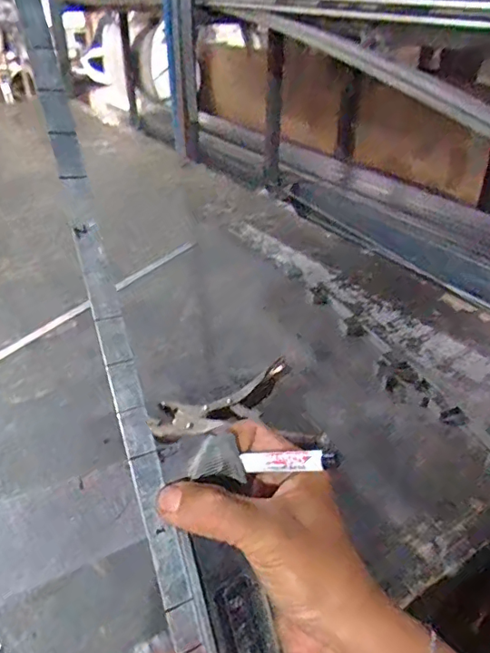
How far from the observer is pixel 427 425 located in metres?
0.619

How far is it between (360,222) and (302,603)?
1.420 meters

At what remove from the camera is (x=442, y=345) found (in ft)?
2.536

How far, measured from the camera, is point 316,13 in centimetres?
107.5

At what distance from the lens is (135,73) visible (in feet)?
8.143

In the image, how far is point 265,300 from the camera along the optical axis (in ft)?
2.814

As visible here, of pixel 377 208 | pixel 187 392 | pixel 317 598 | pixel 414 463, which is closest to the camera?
pixel 317 598

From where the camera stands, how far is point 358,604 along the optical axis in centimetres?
26.4

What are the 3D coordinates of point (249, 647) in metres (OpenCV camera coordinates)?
(0.003, 0.179, 0.288)

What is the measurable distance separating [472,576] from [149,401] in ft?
1.870

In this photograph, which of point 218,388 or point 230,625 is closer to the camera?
point 230,625

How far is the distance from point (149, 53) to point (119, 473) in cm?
252.0

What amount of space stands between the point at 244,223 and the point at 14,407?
0.653 m

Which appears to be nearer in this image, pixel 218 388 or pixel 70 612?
pixel 70 612

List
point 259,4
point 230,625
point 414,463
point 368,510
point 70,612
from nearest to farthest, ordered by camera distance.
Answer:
point 230,625 → point 70,612 → point 368,510 → point 414,463 → point 259,4

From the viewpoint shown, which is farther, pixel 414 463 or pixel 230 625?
pixel 414 463

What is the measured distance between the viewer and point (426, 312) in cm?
88.0

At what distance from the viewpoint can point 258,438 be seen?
0.315 metres

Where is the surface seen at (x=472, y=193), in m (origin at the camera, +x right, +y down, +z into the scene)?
(0.662, -0.387, 1.500)

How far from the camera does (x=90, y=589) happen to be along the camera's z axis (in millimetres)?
436

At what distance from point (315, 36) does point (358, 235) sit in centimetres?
60.2

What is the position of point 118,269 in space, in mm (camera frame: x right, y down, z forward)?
(-235, -105, 955)

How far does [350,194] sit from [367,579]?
1539 millimetres
